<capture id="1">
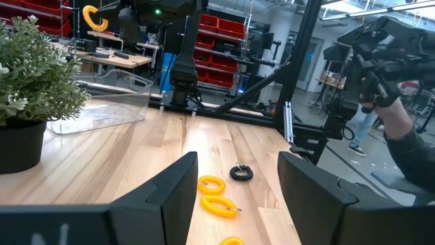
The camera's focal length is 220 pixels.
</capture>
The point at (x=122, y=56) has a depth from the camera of 211 cm.
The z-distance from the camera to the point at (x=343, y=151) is 363 cm.
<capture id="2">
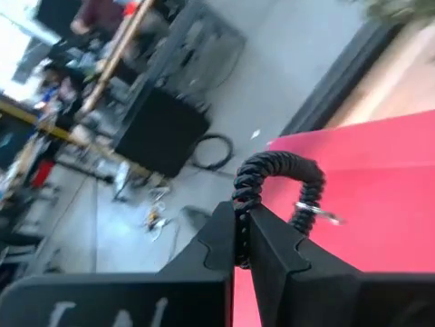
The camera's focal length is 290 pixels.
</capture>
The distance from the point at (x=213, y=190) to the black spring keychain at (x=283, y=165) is 184 cm.
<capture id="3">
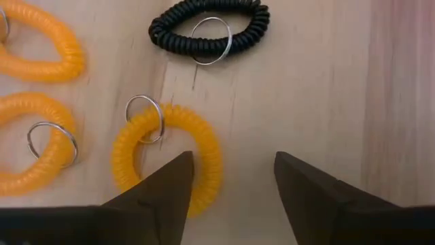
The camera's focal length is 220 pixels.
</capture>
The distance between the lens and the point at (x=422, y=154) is 10 cm.
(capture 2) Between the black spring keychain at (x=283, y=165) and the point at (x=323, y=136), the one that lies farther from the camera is the point at (x=323, y=136).
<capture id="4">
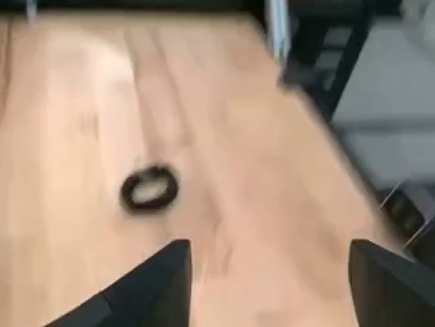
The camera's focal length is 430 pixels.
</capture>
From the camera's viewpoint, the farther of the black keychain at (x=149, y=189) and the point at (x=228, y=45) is the point at (x=228, y=45).
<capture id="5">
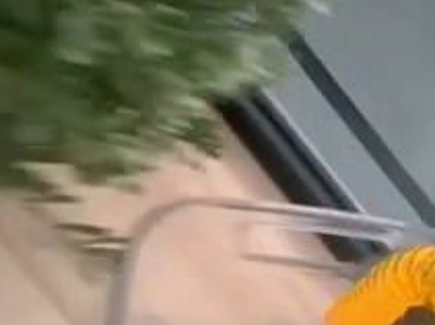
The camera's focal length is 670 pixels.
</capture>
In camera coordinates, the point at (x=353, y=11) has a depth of 184 cm.
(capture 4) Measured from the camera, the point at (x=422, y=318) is 7 cm away.
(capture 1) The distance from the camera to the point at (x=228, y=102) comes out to 81 cm.
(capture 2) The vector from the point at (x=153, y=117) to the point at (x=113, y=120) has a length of 75 cm.
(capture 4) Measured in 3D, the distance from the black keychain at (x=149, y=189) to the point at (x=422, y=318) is 32 cm.
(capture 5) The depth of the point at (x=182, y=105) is 18 cm.
